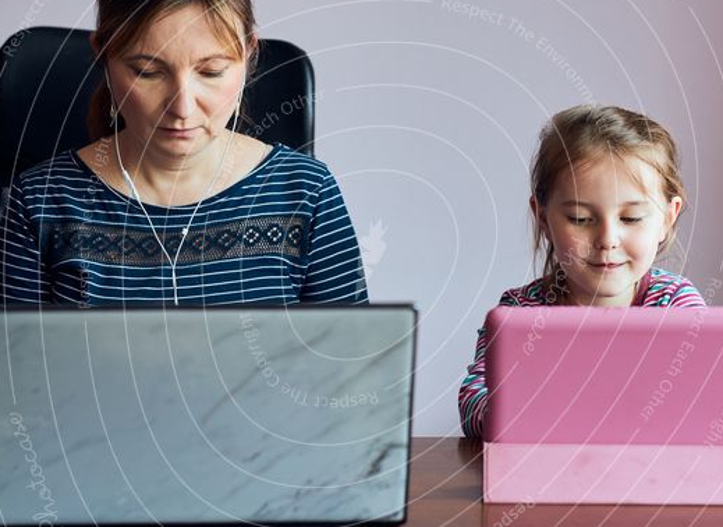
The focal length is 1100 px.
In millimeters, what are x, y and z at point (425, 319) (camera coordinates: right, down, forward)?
(149, 131, 2553)

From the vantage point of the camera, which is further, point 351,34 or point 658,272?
point 351,34

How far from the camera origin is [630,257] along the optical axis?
4.08ft

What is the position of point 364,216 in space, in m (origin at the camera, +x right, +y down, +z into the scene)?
(0.01, -0.10, 2.46)

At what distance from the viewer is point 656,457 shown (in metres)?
0.83

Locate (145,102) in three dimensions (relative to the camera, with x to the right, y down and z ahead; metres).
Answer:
(-0.25, -0.18, 1.26)

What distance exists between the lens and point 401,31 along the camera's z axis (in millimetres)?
2370

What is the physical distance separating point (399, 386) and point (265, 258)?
0.71 meters

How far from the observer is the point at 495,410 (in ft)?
2.72

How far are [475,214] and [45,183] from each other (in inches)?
50.3

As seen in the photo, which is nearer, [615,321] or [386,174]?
[615,321]

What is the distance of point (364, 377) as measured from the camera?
70 cm

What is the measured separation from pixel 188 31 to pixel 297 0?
118 centimetres

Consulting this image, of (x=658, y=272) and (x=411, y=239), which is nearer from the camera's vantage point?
(x=658, y=272)

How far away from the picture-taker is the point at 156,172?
137cm

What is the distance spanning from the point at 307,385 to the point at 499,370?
177 mm

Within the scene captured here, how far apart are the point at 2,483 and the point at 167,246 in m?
0.65

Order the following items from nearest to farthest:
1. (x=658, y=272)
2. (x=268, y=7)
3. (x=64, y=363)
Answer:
(x=64, y=363), (x=658, y=272), (x=268, y=7)

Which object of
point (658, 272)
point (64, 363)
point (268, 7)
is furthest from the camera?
point (268, 7)

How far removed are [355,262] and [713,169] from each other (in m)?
1.24

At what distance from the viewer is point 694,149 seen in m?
2.39

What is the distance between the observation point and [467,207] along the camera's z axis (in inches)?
96.6

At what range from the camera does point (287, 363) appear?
2.29 feet
